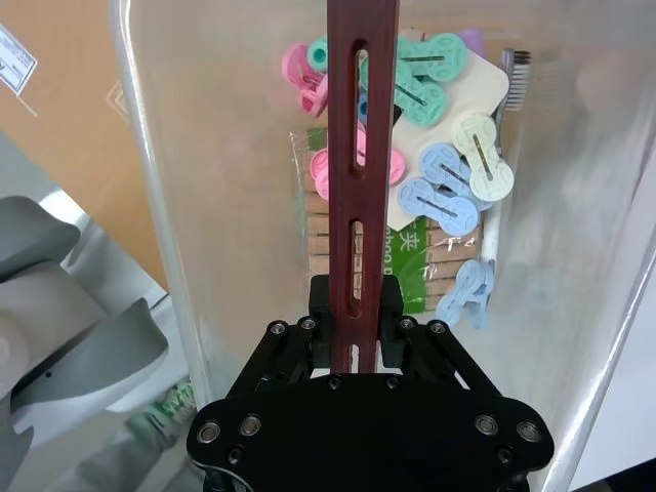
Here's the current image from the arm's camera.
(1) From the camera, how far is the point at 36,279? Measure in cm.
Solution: 50.9 centimetres
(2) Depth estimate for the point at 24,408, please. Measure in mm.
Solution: 456 millimetres
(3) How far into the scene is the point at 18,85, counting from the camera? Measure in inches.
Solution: 17.5 inches
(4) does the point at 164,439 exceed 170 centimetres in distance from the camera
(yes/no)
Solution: no
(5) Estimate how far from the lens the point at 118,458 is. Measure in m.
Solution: 0.991 metres
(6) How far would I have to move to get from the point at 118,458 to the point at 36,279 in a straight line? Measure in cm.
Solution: 70.0 centimetres
